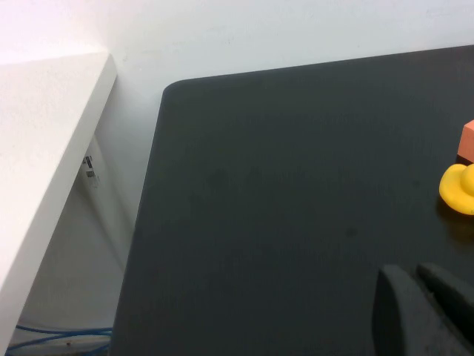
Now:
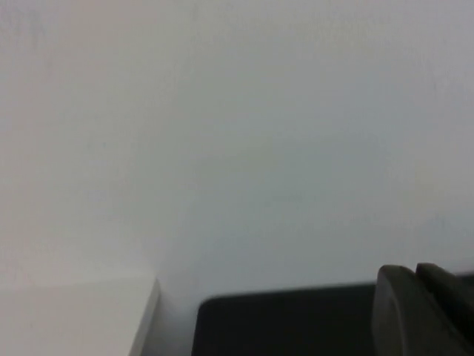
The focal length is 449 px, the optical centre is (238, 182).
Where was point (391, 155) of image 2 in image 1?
out of view
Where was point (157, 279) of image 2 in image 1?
[111, 58]
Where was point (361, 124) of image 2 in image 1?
out of view
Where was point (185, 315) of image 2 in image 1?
[148, 103]
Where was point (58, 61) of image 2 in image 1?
out of view
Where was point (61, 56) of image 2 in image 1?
out of view
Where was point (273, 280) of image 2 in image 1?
[247, 59]
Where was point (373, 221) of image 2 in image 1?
out of view
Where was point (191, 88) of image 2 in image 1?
out of view
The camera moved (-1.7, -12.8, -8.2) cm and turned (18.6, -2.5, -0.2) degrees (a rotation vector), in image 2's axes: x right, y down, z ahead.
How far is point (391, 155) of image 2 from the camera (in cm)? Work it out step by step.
In image 1: out of view, so can't triangulate
Estimated depth ≈ 68.1 cm
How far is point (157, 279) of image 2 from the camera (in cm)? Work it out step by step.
In image 1: (111, 58)
Lens distortion: small
With the camera's turn undone = (111, 58) rotated by (-18.6, 2.5, 0.2) degrees = (136, 207)
Parallax in y = 207 − 279 = -72 px
Pixels from centre = 207 − 182 = 25 px
Depth = (focal length × move down − pixels from centre × move ahead) / parallax = (449 × (-12.8) − 25 × (-8.2)) / (-72) = (-5747.2 − (-205)) / (-72) = -5542.2 / (-72) = 77.0 cm
